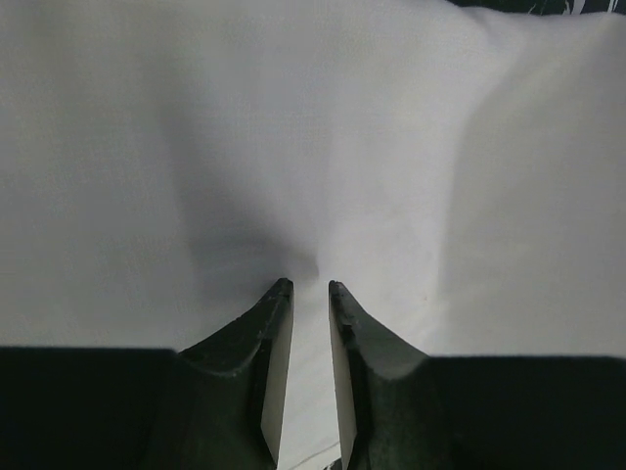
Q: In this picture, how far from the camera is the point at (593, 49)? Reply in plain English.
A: From the lens, the point at (593, 49) is about 19.7 centimeters away.
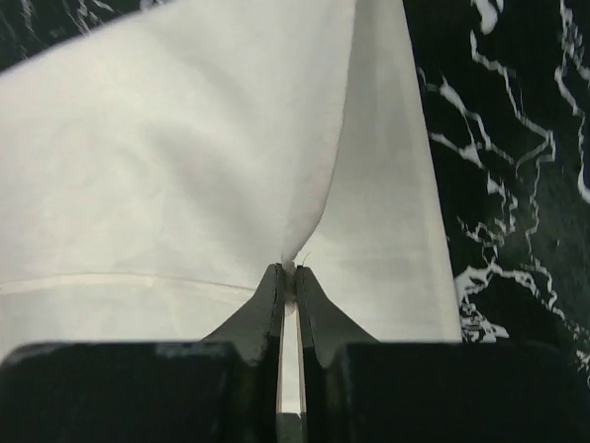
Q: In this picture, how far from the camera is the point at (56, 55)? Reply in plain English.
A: From the lens, the point at (56, 55) is about 30.8 centimeters away.
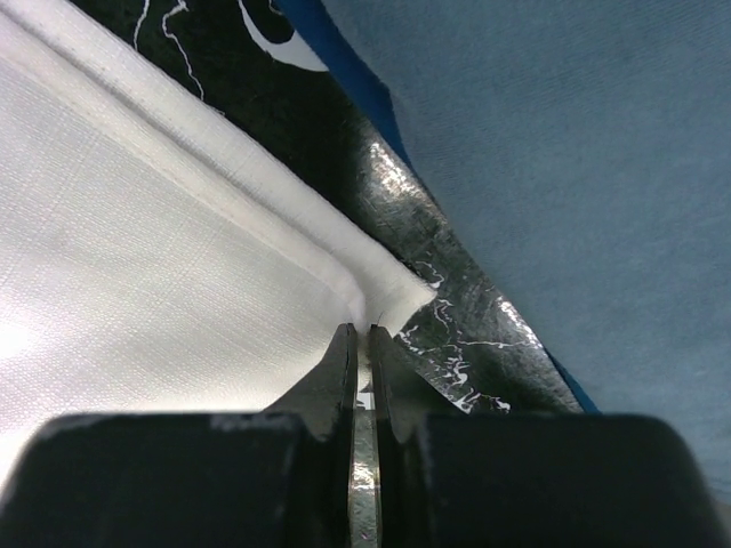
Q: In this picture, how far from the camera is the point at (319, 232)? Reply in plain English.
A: From the lens, the point at (319, 232) is about 13.8 centimeters away.
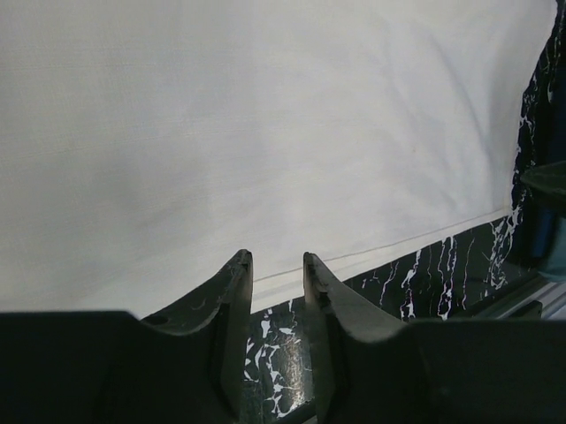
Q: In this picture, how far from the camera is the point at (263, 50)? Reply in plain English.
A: From the lens, the point at (263, 50) is about 21.3 centimeters away.
